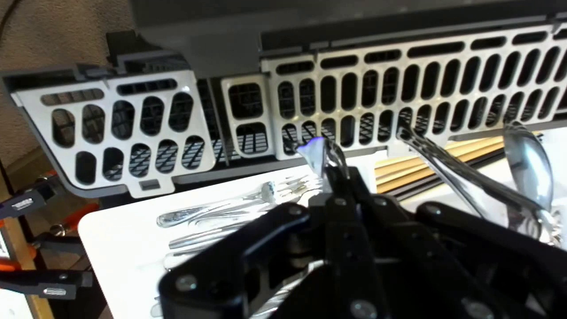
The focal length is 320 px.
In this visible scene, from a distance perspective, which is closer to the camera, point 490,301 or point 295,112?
point 490,301

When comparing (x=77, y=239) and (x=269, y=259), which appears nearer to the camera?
(x=269, y=259)

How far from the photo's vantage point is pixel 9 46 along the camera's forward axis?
969mm

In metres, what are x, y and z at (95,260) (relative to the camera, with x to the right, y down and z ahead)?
(-0.181, 0.096, 0.309)

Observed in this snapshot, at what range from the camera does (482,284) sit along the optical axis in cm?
7.8

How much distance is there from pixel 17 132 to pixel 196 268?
4.128 ft

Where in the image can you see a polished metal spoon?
(530, 161)

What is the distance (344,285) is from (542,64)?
20.2cm

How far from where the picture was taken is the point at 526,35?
178 millimetres

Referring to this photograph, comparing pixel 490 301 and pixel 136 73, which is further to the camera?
pixel 136 73

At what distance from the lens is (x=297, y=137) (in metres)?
0.19

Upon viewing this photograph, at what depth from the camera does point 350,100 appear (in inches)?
7.38

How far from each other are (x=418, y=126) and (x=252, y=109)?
10.4cm

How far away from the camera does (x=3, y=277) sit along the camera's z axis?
0.32m

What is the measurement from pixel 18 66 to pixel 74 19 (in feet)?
0.73

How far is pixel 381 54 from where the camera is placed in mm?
175

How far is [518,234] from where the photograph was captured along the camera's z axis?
0.349 feet

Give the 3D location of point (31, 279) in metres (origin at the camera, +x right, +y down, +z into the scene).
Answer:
(-0.244, 0.115, 0.312)
